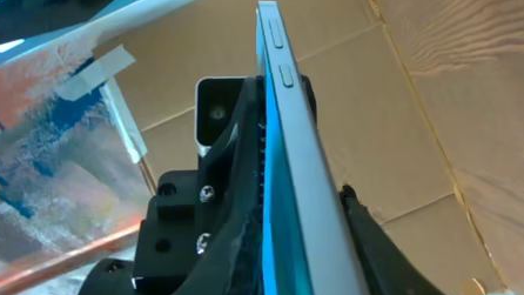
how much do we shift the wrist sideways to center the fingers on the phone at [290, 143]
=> right by 2 millimeters
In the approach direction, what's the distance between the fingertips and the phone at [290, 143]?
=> about 7 millimeters
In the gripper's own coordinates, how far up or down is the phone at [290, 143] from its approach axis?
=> up by 22 millimeters
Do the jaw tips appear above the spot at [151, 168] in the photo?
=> no
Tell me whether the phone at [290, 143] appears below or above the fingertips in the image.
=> above
